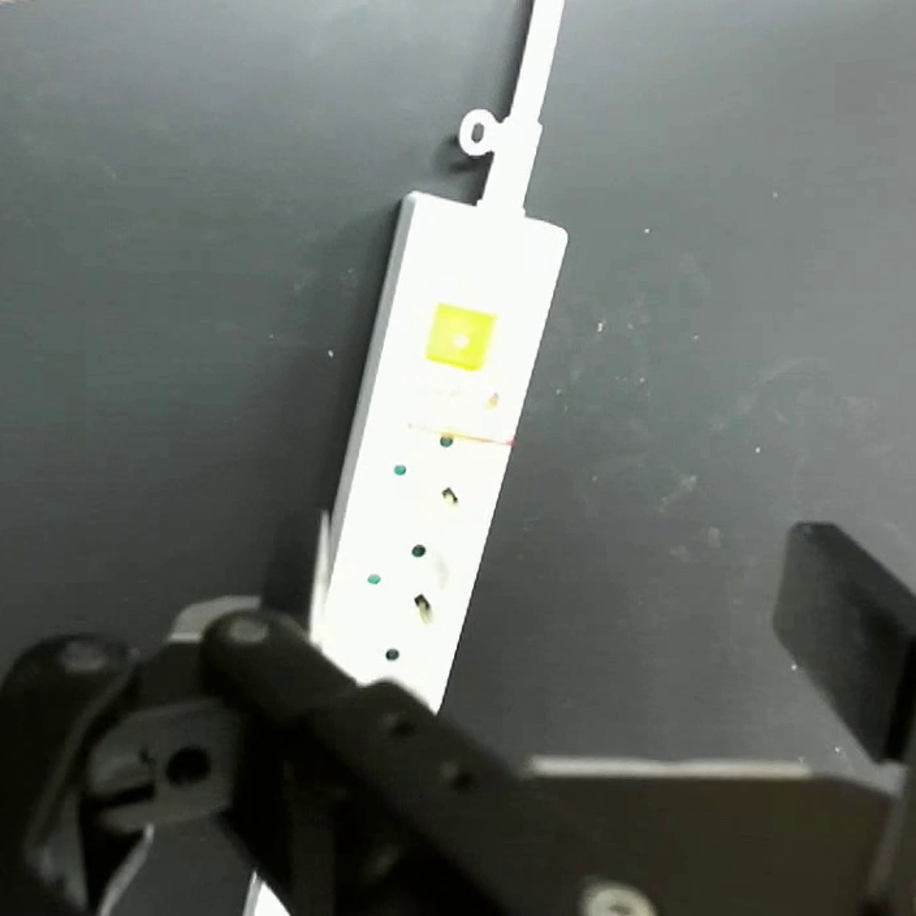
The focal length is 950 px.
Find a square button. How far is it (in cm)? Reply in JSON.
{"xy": [462, 338], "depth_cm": 31.0}
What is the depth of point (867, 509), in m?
0.392
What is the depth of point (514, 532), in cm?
37.6
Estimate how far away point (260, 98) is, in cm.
31.5
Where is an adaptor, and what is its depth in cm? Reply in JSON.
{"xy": [444, 527], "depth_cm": 33.7}
